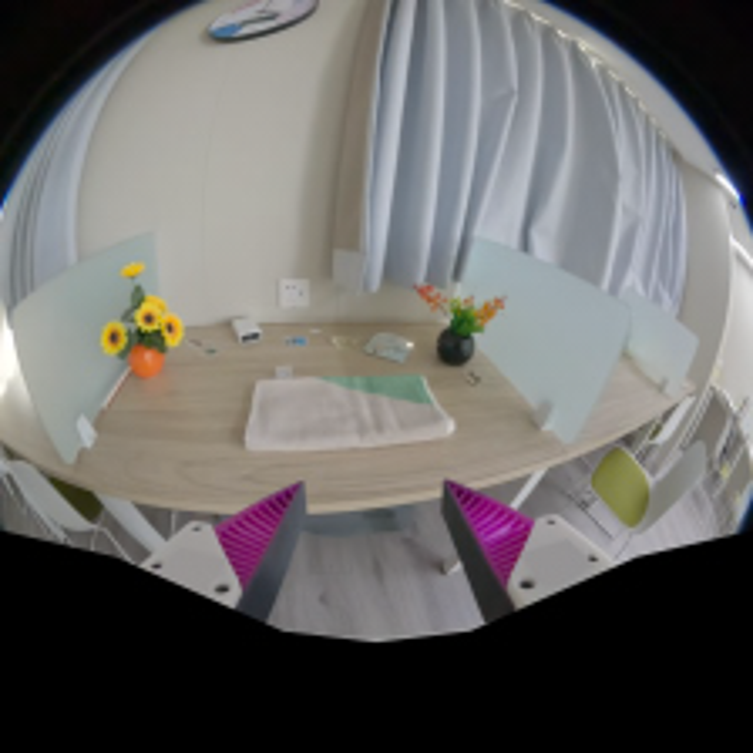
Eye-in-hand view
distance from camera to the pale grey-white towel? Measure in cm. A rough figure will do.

53

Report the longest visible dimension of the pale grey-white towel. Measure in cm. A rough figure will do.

37

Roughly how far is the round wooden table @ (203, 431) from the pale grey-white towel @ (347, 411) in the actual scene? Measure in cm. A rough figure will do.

27

